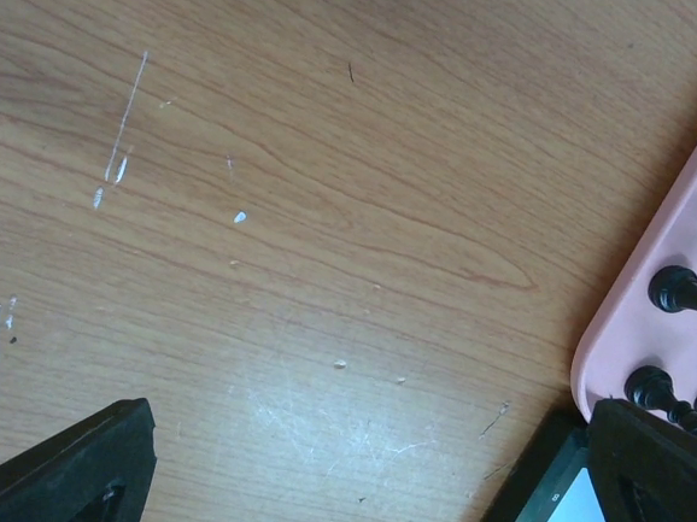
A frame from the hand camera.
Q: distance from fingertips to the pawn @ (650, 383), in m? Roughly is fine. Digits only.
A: 0.15
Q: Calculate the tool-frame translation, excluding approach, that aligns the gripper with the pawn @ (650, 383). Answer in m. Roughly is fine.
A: 0.11 to the right, 0.05 down
